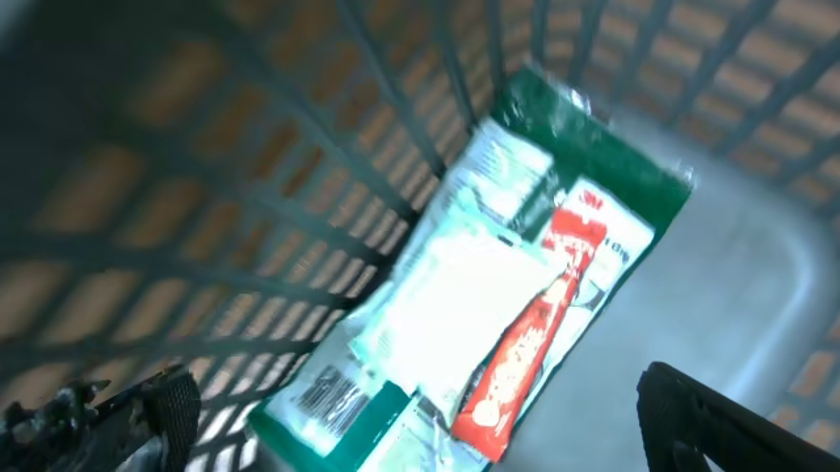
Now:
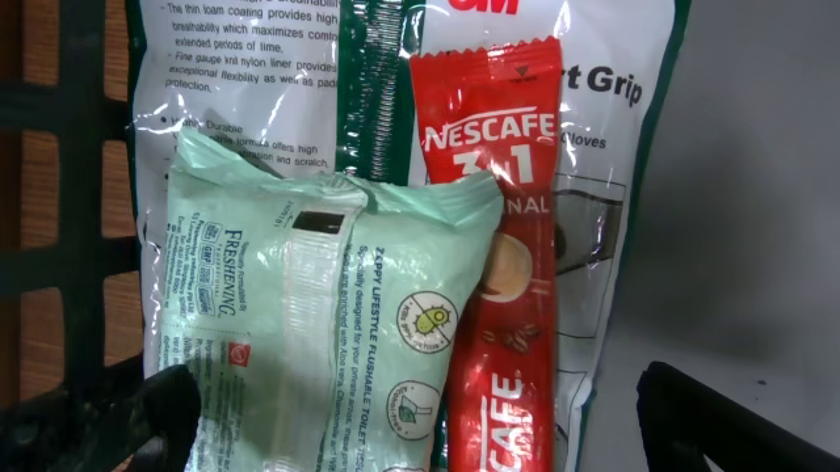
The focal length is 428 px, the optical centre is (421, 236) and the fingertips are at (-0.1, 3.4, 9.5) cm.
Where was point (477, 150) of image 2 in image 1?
[564, 247]
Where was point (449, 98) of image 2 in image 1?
[563, 226]
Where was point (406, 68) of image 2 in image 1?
[554, 210]
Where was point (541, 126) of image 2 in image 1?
[589, 250]
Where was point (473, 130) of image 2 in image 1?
[566, 240]
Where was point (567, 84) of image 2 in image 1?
[604, 242]
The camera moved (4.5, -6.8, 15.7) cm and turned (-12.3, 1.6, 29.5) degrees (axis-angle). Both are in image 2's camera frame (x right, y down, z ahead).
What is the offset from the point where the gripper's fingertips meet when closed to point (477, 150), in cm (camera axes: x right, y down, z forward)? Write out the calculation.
Match in image 1: (564, 247)
Lens distortion: small
Without the rotation = (564, 247) rotated by (12.3, -1.6, -29.5) degrees = (519, 87)
Disparity in y = 87 - 150 = -63 px
Pixels from centre = 87 - 236 = -149 px
Depth = (focal length × move down - pixels from centre × move ahead) / disparity = (428 × (-6.8) - (-149) × 15.7) / (-63) = (-2910.4 - (-2339.3)) / (-63) = -571.1 / (-63) = 9.1 cm
Right of the camera = (x - centre x) × depth / focal length = (477 - 421) × 9.1 / 428 = 1.2 cm
Down from the camera = (y - centre y) × depth / focal length = (150 - 236) × 9.1 / 428 = -1.8 cm
Offset = (right, down, depth) - fingertips = (1.2, -1.8, 9.1) - (-0.1, 3.4, 9.5) = (1.3, -5.2, -0.4) cm
If I closed now, would that point be between the fingertips? no
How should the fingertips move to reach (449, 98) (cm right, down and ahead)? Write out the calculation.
Match in image 1: (563, 226)
Lens distortion: small
Without the rotation = (563, 226) rotated by (12.3, -1.6, -29.5) degrees = (509, 67)
Disparity in x = 509 - 449 = 60 px
Pixels from centre = 509 - 421 = 88 px
Depth = (focal length × move right - pixels from centre × move ahead) / disparity = (428 × 4.5 - 88 × 15.7) / 60 = (1926 - 1381.6) / 60 = 544.4 / 60 = 9.1 cm
Right of the camera = (x - centre x) × depth / focal length = (449 - 421) × 9.1 / 428 = 0.6 cm
Down from the camera = (y - centre y) × depth / focal length = (98 - 236) × 9.1 / 428 = -2.9 cm
Offset = (right, down, depth) - fingertips = (0.6, -2.9, 9.1) - (-0.1, 3.4, 9.5) = (0.7, -6.3, -0.4) cm
If I closed now, would that point be between the fingertips? no
